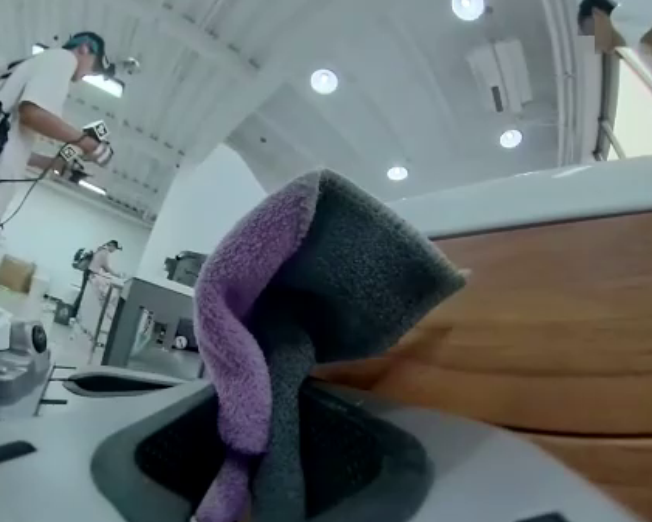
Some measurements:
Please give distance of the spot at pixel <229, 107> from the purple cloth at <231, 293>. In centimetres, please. My estimate is 262.3 centimetres.
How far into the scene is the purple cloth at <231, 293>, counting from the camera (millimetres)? The depth is 77 millimetres.
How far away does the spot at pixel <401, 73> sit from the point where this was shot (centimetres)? 354.8 centimetres, roughly.
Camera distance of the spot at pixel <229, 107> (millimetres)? The depth is 1974 millimetres.
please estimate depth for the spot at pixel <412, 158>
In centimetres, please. 535.3 centimetres from the camera.
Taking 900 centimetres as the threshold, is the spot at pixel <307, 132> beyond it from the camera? no
